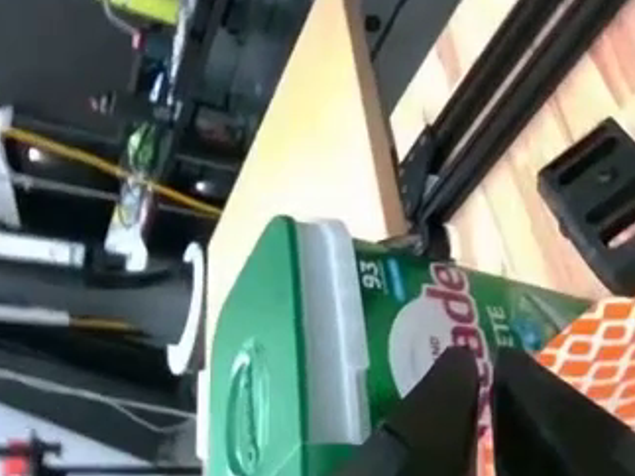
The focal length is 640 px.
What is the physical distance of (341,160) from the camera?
776 mm

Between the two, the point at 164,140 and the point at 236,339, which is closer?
the point at 236,339

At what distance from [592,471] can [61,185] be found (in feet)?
14.004

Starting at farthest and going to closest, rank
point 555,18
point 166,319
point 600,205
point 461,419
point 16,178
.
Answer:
point 16,178 → point 166,319 → point 555,18 → point 600,205 → point 461,419

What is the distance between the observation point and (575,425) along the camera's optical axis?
0.070 m

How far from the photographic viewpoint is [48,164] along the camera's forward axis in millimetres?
3979

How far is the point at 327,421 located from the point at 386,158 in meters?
0.495

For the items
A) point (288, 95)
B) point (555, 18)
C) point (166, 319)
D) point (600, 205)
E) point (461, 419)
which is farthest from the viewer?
point (166, 319)

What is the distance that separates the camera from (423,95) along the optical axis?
0.571 metres

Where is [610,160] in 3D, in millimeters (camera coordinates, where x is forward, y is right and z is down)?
(177, 86, -23)

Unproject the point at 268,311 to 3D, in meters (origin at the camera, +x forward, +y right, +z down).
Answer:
(0.273, -0.020, 0.031)

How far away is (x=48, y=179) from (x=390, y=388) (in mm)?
4116

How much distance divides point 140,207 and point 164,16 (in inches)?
25.66

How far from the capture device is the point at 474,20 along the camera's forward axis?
50.7cm

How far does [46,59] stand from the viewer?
10.833ft

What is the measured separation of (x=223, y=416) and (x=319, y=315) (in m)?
0.090

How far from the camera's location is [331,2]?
37.37 inches

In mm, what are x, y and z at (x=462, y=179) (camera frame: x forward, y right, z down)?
(477, 111, -44)

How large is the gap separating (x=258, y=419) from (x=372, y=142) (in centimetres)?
48.6

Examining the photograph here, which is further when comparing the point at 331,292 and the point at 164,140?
the point at 164,140

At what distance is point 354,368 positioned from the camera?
0.783 ft

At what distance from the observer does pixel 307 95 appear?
964 millimetres

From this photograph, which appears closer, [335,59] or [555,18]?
[555,18]
